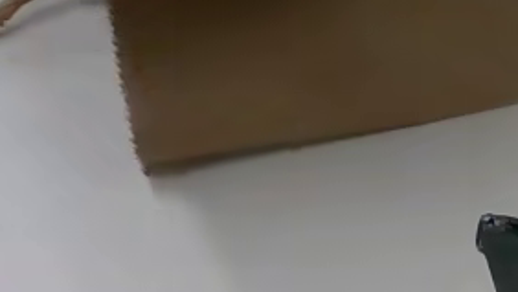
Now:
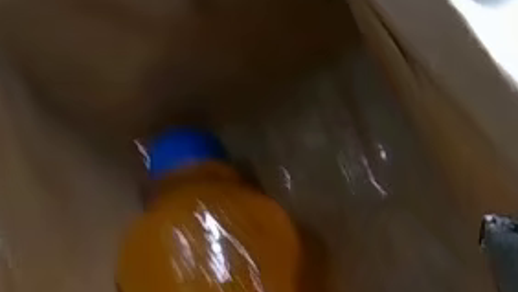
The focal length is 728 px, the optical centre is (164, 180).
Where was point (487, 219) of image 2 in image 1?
on the gripper
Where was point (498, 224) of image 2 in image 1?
on the gripper
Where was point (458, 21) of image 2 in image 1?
out of view
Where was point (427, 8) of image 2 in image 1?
out of view
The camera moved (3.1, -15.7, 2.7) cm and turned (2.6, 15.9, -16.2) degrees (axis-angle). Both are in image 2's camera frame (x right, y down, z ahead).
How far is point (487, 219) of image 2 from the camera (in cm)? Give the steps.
In image 1: it moves with the camera, so can't triangulate
Depth ≈ 10.0 cm
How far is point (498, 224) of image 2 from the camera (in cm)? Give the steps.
In image 1: it moves with the camera, so can't triangulate
Depth ≈ 9.7 cm
